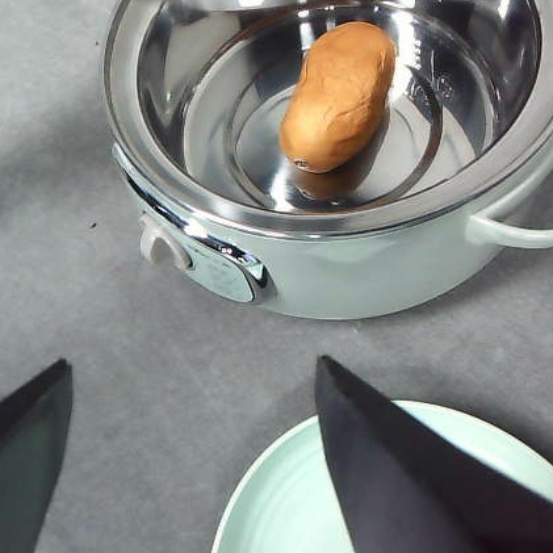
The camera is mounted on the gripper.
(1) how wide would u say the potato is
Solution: 0.052 meters
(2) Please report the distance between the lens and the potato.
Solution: 0.324 meters
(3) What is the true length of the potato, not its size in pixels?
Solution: 0.090 meters
